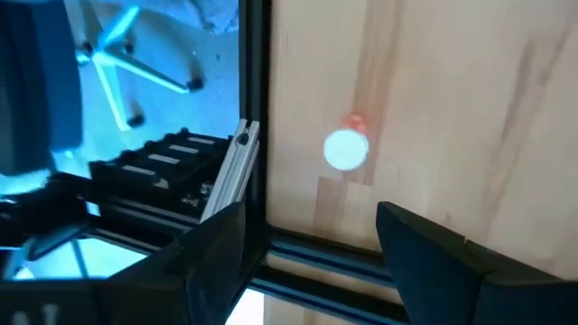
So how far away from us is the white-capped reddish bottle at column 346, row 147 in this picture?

17.7 centimeters

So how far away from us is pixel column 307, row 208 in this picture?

27.3 centimeters

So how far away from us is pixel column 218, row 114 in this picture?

104.1 centimeters

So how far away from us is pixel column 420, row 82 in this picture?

20.2 centimeters

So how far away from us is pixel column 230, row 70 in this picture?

96.2 centimeters

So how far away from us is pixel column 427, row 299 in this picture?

7.2 centimeters

